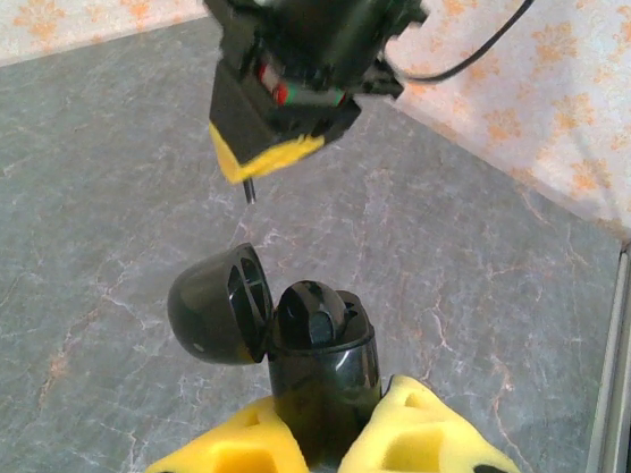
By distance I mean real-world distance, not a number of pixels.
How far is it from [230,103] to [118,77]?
388 millimetres

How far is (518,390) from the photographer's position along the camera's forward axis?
0.387m

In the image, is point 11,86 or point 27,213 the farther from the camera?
point 11,86

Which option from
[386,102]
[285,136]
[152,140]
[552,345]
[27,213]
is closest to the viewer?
[285,136]

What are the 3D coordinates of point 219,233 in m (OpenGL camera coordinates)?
(-0.090, 0.003, -0.423)

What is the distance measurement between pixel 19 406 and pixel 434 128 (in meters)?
0.639

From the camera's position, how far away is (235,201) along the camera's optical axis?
0.458 m

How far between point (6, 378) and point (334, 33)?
29.5 centimetres

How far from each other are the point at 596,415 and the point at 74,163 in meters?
0.542

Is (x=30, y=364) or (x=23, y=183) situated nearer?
(x=30, y=364)

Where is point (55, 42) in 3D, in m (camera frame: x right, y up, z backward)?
(-0.322, 0.240, -0.559)

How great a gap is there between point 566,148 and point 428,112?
0.685 feet

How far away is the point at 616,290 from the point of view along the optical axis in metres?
0.523

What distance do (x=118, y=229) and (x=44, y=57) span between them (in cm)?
29.7

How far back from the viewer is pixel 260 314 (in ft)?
0.266

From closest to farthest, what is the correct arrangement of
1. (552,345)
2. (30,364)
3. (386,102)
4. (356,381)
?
(356,381) → (30,364) → (552,345) → (386,102)

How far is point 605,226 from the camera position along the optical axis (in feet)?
2.129

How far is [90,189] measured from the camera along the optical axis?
1.372 feet

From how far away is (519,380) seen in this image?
15.54 inches

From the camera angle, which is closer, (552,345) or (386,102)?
(552,345)

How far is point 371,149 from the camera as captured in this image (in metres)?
0.588

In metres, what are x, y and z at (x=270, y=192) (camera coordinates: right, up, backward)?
(-0.048, 0.047, -0.480)

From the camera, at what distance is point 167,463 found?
6.5 centimetres
